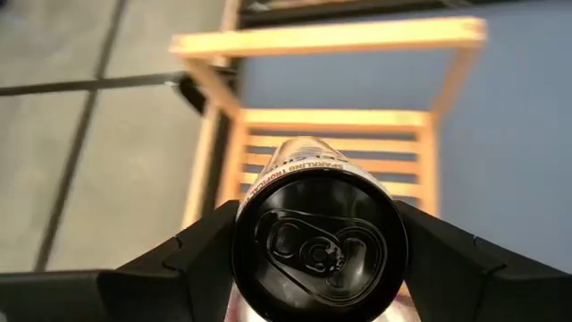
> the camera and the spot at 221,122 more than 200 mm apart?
Yes.
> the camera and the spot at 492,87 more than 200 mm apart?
Yes.
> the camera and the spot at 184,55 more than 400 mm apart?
No.
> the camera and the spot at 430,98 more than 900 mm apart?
No.
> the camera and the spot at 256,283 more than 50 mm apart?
Yes.
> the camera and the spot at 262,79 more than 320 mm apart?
Yes.
